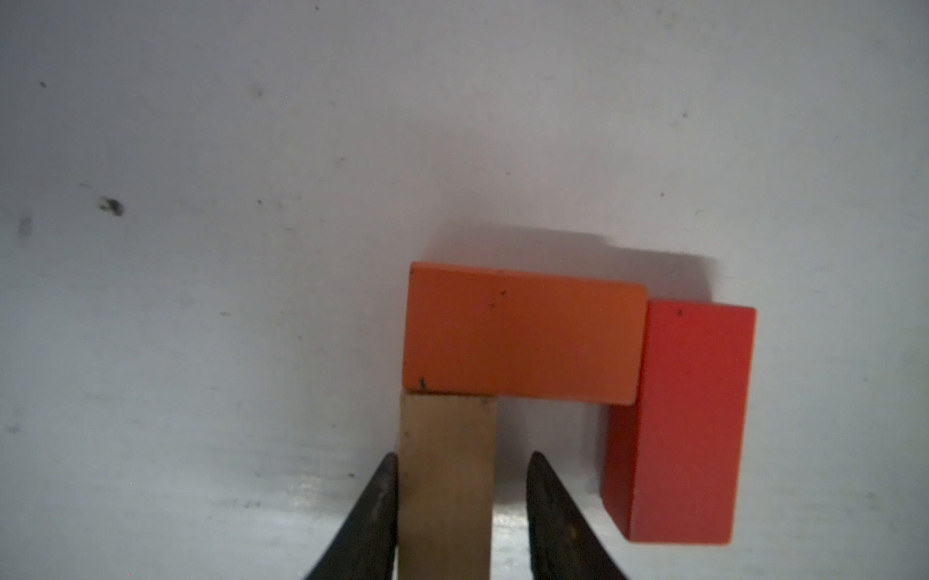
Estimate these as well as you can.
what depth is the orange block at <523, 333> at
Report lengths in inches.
3.1 inches
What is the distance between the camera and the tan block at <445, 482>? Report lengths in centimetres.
8.1 centimetres
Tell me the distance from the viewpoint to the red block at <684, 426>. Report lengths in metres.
0.081 metres
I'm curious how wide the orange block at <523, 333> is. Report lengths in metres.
0.028 metres
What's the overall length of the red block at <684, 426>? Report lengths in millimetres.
58 millimetres
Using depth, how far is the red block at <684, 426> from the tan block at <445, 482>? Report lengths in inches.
2.4 inches
